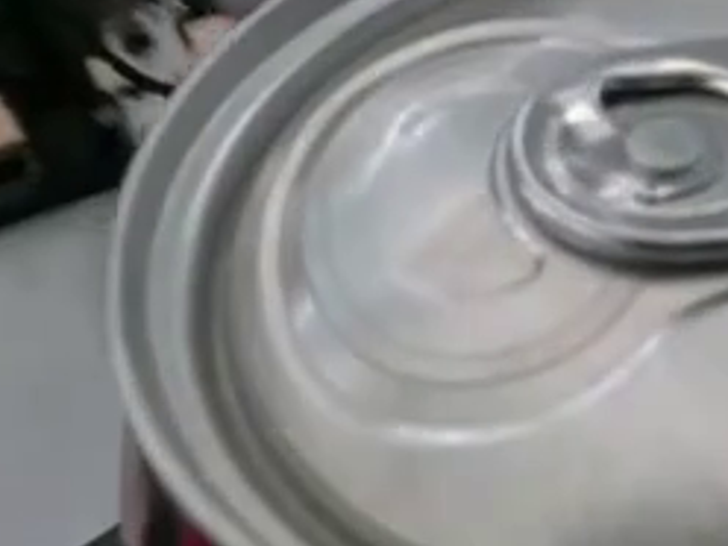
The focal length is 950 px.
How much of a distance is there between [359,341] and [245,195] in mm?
18

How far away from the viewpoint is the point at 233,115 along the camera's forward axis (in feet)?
0.28

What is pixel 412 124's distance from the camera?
79 millimetres

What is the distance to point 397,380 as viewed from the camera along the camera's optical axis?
0.07 m

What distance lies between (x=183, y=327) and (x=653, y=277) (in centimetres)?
3.5

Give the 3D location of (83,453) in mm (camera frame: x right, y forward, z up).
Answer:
(-134, 495, -89)

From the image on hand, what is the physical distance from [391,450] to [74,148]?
61.6 cm

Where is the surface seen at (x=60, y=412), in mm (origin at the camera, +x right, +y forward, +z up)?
(-152, 521, -72)

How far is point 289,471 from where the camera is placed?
67 millimetres

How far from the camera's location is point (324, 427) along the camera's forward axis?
0.07 metres

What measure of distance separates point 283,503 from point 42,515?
1.443 ft

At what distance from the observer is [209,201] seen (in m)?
0.08

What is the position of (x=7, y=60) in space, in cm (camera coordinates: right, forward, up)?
(-20.0, 59.5, 12.2)

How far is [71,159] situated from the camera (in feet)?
2.13

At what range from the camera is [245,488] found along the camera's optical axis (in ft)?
0.22

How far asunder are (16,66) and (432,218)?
0.57 metres

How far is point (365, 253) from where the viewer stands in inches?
2.92
